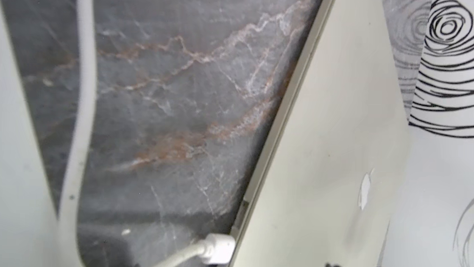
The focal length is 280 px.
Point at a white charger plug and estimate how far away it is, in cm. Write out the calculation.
Pixel: (217, 247)
Edge pixels: (215, 264), (219, 234)
Span in the image = √((219 - 215)² + (264 - 234)²) = 30 px
True span ≈ 1.2 cm
Depth = focal length · true span / span in the image = 280 · 1.2 / 30 = 11.2 cm
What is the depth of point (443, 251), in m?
0.43
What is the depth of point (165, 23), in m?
0.09
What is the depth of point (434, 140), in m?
0.44
